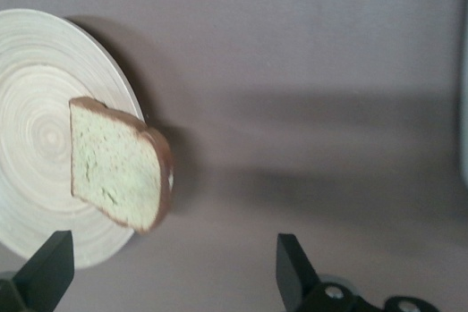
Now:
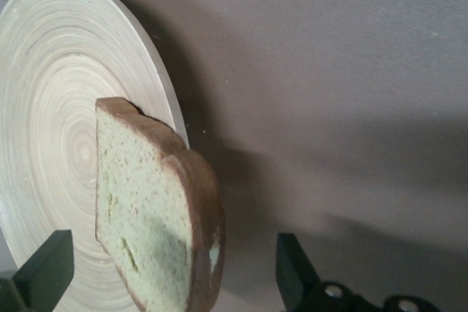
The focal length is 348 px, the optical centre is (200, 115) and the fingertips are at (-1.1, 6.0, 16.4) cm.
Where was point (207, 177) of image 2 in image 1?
[164, 142]
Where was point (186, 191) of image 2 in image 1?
[155, 150]
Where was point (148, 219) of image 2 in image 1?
[126, 170]
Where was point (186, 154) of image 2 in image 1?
[151, 130]
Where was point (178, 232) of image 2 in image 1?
[151, 172]
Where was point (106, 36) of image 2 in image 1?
[73, 53]
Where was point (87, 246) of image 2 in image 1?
[58, 205]
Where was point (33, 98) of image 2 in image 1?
out of view
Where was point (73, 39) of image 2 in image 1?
[40, 54]
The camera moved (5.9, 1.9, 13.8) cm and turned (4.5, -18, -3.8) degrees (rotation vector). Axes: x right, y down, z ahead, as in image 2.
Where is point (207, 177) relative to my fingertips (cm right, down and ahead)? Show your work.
In image 1: (164, 142)
Lens distortion: small
With the camera's turn undone = (164, 142) rotated by (-4.5, 18, 3.8) degrees = (272, 172)
Shift in x = 272 - 207 = 65 px
Pixels from centre = 272 - 200 = 72 px
Depth = (focal length * move right - pixels from centre * move ahead) / shift = (348 * 5.9 - 72 * 13.8) / 65 = (2053.2 - 993.6) / 65 = 1059.6 / 65 = 16.3 cm
Right of the camera = (x - centre x) * depth / focal length = (207 - 200) * 16.3 / 348 = 0.3 cm
Down from the camera = (y - centre y) * depth / focal length = (177 - 115) * 16.3 / 348 = 2.9 cm
Offset = (right, down, depth) - fingertips = (0.3, 2.9, 16.3) - (-1.1, 6.0, 16.4) = (1.4, -3.1, -0.1) cm
If I closed now, would that point be between the fingertips? no
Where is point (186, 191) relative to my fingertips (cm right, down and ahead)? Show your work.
In image 1: (155, 150)
Lens distortion: small
With the camera's turn undone = (155, 150) rotated by (-4.5, 18, 3.8) degrees = (262, 179)
Shift in x = 262 - 186 = 76 px
Pixels from centre = 262 - 200 = 62 px
Depth = (focal length * move right - pixels from centre * move ahead) / shift = (348 * 5.9 - 62 * 13.8) / 76 = (2053.2 - 855.6) / 76 = 1197.6 / 76 = 15.8 cm
Right of the camera = (x - centre x) * depth / focal length = (186 - 200) * 15.8 / 348 = -0.6 cm
Down from the camera = (y - centre y) * depth / focal length = (191 - 115) * 15.8 / 348 = 3.5 cm
Offset = (right, down, depth) - fingertips = (-0.6, 3.5, 15.8) - (-1.1, 6.0, 16.4) = (0.5, -2.5, -0.6) cm
If I closed now, would that point be between the fingertips? no
